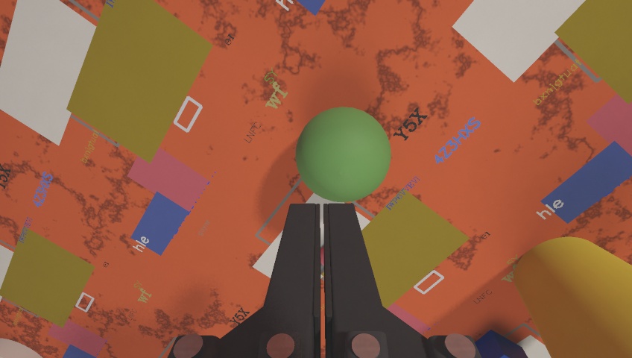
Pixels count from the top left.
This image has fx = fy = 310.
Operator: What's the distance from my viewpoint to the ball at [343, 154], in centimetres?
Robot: roughly 15.6 centimetres
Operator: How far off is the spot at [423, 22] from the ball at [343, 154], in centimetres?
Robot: roughly 9.5 centimetres
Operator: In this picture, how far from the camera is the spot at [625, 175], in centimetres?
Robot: roughly 20.3 centimetres
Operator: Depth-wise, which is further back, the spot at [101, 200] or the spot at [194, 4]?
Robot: the spot at [101, 200]
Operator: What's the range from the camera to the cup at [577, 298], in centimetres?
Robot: roughly 17.7 centimetres
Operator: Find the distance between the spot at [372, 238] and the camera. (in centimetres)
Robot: roughly 23.8 centimetres
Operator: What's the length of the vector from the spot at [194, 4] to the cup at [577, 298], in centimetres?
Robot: roughly 28.6 centimetres
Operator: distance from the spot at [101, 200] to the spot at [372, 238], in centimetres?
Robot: roughly 21.8 centimetres
